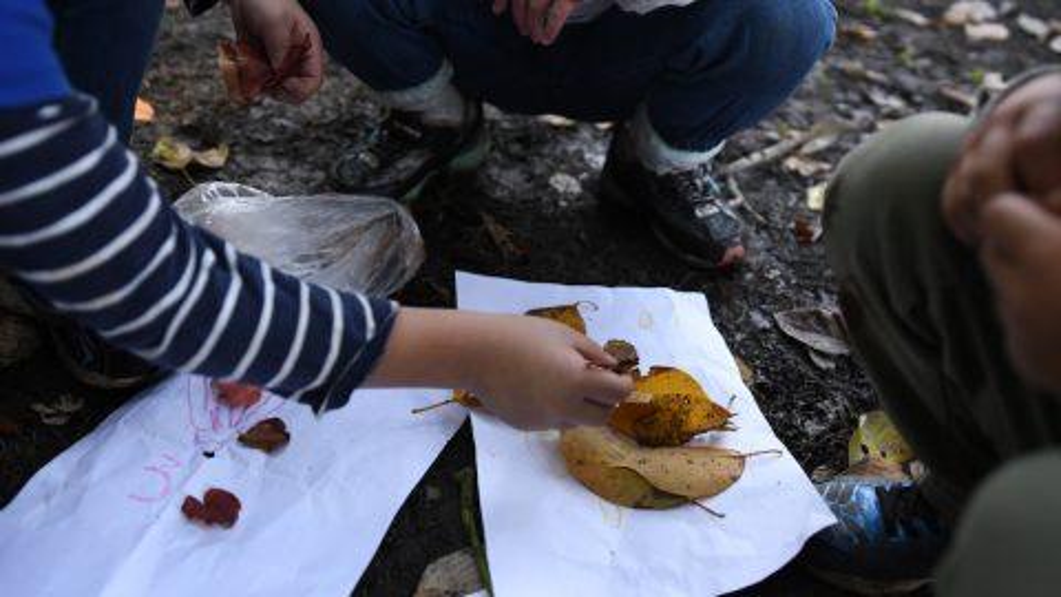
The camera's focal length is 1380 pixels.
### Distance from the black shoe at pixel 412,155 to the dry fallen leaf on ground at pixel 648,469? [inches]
18.0 in

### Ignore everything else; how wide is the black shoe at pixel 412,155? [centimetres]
8.5 cm

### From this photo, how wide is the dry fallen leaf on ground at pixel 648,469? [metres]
0.049 m

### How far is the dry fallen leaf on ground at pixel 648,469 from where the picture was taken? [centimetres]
116.9 cm

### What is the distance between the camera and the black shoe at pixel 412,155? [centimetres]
144.0 cm

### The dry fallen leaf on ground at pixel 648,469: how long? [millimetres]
149 mm

